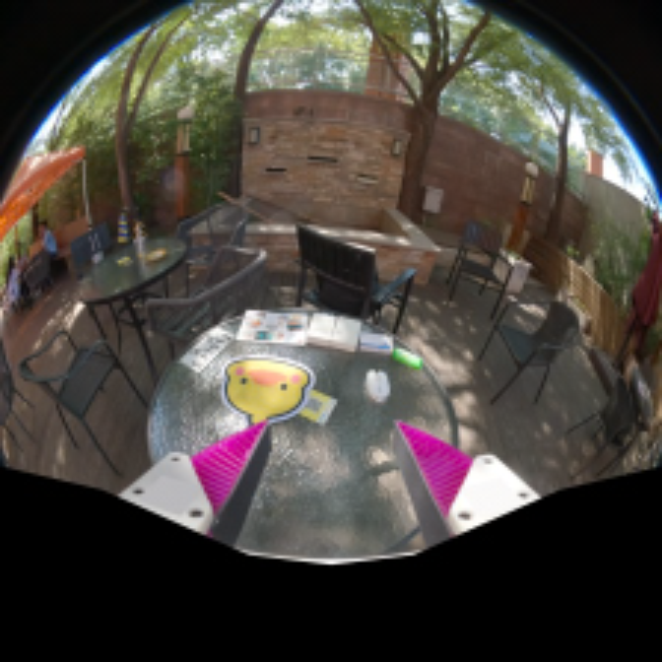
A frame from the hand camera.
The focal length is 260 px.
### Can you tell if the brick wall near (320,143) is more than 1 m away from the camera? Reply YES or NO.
YES

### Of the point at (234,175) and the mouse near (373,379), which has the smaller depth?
That would be the mouse near (373,379).

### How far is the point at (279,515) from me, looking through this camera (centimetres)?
38.7 cm or so.

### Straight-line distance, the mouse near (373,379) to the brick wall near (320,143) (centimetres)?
My estimate is 395.5 cm.

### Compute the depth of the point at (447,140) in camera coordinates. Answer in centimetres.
Estimated at 319.8 cm.

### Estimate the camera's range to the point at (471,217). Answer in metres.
Maybe 4.111 m.

